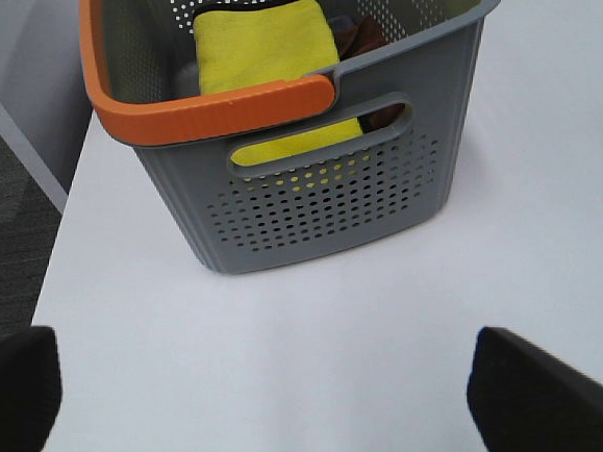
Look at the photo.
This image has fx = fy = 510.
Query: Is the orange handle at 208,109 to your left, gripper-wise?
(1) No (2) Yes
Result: 2
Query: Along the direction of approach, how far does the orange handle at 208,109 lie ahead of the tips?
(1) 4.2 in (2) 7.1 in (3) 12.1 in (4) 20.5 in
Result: 2
